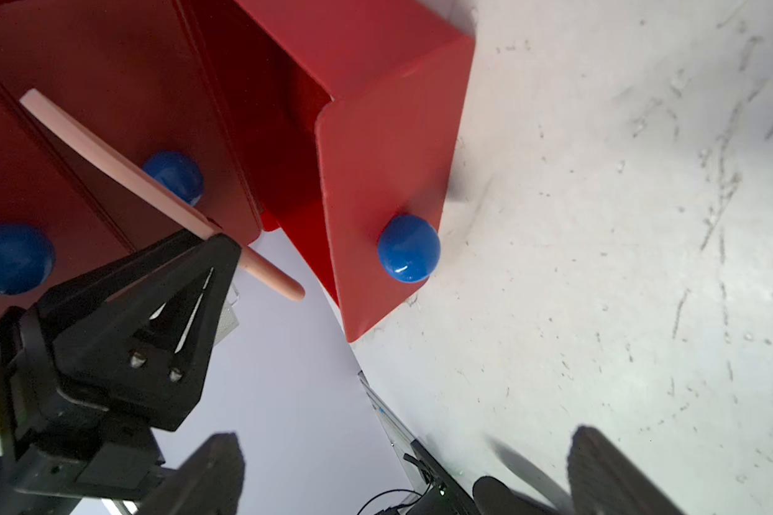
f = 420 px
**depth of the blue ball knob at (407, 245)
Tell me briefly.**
I'd say 19.2 cm.

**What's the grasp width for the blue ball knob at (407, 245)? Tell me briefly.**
It's about 2.9 cm across.

